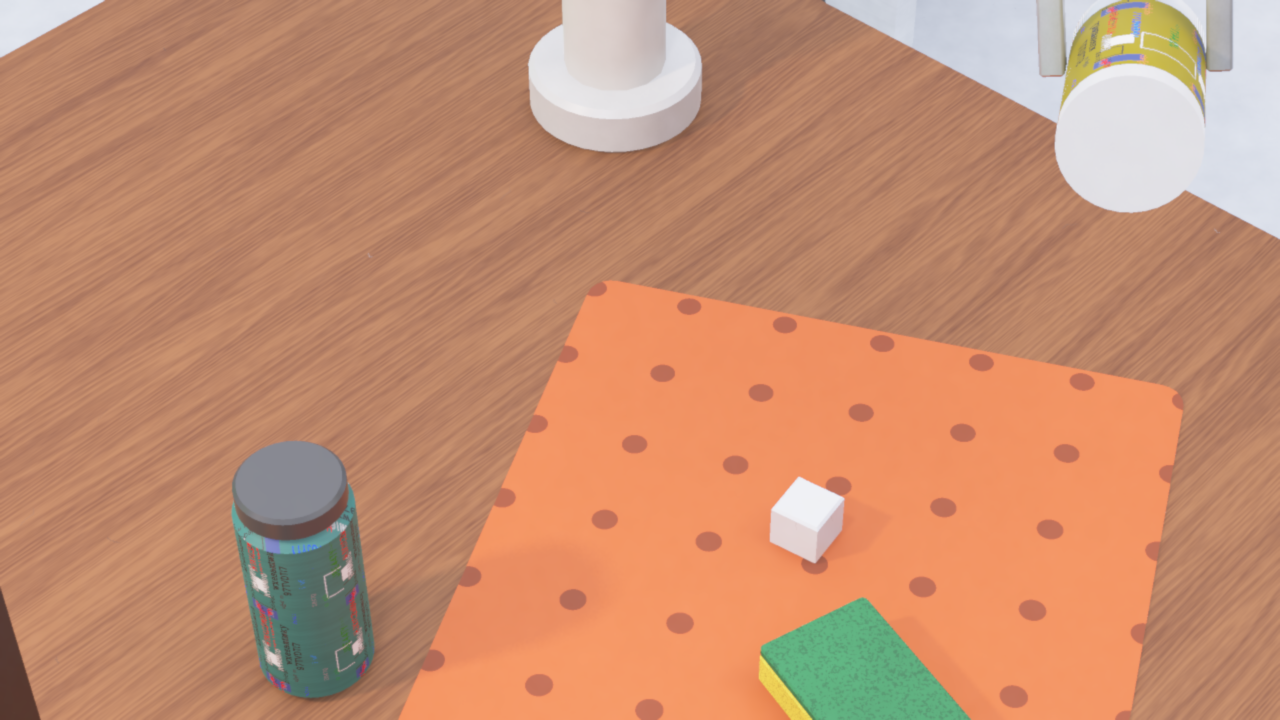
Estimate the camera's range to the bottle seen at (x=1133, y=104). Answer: 3.5 ft
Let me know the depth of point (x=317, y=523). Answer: 3.7 ft
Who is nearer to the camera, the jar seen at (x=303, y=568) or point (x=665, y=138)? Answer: The jar seen at (x=303, y=568)
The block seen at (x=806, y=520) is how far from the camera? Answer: 4.2 ft
